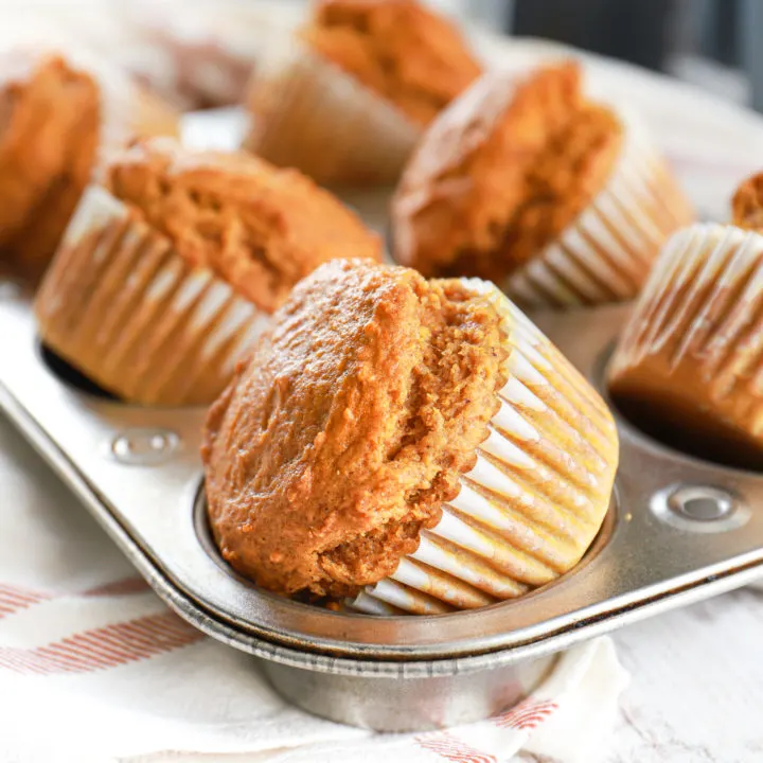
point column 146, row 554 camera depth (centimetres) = 33.0
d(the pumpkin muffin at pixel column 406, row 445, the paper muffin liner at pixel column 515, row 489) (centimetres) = 2.2
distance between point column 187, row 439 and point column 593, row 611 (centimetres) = 11.0
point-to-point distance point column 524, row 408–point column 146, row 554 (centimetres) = 7.9
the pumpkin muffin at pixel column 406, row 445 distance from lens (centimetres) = 30.7
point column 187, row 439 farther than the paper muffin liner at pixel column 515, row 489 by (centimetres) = 6.3
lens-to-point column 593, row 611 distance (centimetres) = 30.6
